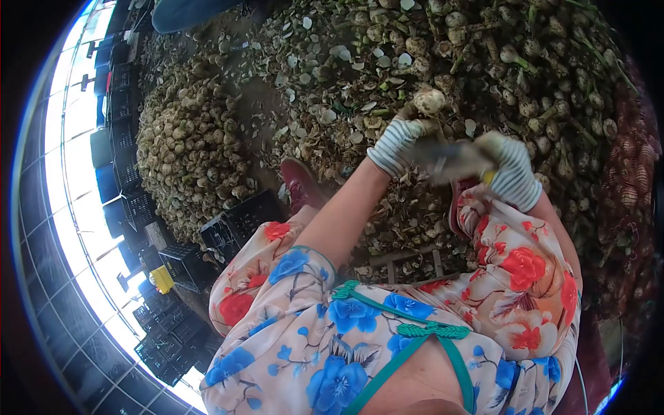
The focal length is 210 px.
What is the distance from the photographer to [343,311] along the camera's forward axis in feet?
0.67

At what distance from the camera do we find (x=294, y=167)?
0.57 m

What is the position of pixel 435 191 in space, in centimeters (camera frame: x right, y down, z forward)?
(23.6, -4.7, 52.7)

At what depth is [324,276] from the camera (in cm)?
26.5

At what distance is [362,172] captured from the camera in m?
0.31

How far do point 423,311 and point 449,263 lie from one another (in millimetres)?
453

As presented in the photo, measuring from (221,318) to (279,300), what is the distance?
15.5cm

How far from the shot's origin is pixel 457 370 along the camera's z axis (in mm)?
124

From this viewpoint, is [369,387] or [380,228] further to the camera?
[380,228]

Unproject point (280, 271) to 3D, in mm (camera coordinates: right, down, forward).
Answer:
(-91, 85, 273)

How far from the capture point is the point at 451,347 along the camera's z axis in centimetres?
14.3

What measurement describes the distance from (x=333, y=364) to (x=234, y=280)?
250mm

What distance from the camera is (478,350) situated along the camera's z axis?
0.13 metres

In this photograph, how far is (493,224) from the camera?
0.26 metres

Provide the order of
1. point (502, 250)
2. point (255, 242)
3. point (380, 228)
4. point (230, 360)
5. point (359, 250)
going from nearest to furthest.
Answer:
point (230, 360) < point (502, 250) < point (255, 242) < point (380, 228) < point (359, 250)

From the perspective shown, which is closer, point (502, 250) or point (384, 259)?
point (502, 250)

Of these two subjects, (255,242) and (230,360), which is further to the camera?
(255,242)

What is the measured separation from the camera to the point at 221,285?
310mm

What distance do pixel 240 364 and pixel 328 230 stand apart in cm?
21.3

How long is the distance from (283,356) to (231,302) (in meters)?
0.19

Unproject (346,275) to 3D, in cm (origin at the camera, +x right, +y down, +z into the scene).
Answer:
(-0.1, 23.6, 72.9)

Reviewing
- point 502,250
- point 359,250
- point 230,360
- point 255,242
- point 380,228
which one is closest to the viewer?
point 230,360

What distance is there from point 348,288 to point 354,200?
12.9cm
